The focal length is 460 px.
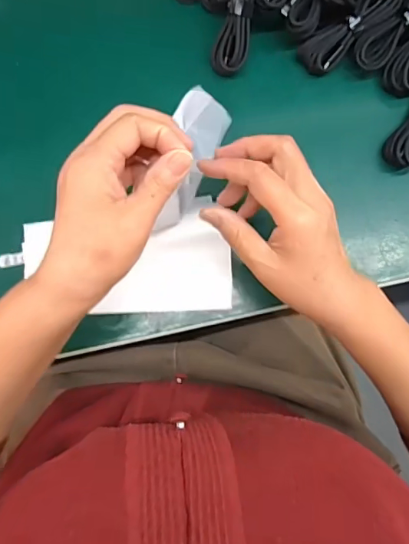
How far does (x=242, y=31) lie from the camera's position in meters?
0.38

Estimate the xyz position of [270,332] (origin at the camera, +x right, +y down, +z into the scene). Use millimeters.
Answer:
(74, 66, 524)

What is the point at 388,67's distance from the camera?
39.6 centimetres

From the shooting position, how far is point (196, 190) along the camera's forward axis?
389 mm

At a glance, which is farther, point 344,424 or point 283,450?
point 344,424

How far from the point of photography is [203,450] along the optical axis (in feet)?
0.86

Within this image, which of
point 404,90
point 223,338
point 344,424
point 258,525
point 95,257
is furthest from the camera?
point 223,338

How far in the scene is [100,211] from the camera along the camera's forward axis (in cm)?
25.5

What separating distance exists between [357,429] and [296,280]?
0.790ft

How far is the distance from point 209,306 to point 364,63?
10.16 inches

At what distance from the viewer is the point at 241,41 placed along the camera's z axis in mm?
387

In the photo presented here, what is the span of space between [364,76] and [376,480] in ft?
1.11

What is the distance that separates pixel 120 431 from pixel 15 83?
0.46 meters

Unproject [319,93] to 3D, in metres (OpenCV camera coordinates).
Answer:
(0.109, -0.170, 0.416)

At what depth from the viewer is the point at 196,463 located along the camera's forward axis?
252 millimetres

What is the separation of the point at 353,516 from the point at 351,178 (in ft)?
0.92

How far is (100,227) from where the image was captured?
0.835 ft

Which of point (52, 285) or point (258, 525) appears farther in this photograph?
point (52, 285)

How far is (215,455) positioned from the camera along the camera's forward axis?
260 millimetres

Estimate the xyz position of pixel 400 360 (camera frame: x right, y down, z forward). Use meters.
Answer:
(0.136, 0.060, 0.321)

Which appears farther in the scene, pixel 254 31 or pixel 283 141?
pixel 254 31

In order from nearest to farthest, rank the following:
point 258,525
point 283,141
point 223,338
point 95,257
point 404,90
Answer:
point 258,525
point 95,257
point 283,141
point 404,90
point 223,338

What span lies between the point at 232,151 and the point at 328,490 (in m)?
0.21
